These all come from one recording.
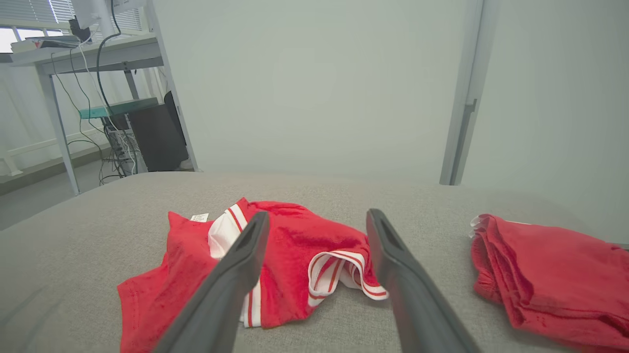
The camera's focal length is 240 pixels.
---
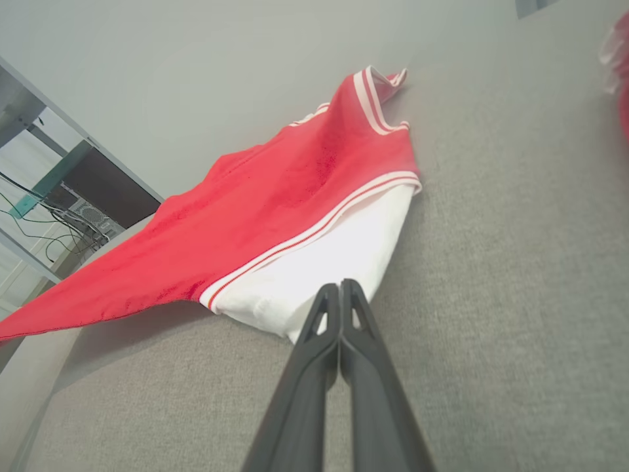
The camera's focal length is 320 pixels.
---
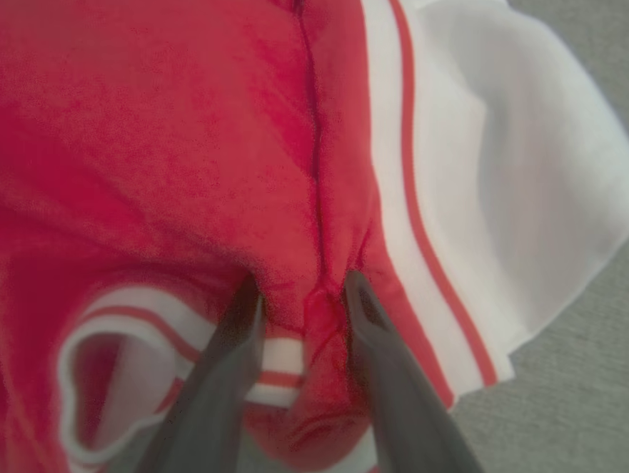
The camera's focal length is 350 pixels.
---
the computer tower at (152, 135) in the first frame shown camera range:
1601 mm.
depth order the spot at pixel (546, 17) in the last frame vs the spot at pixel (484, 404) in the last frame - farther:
The spot at pixel (546, 17) in the last frame.
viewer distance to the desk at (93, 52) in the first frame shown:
922 mm.
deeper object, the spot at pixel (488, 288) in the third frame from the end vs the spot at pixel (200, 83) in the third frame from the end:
The spot at pixel (200, 83) in the third frame from the end.
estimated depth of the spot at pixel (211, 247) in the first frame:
270 mm.
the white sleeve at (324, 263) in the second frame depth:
170 mm.
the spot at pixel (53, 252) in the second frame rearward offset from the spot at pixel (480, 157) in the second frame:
2152 mm.
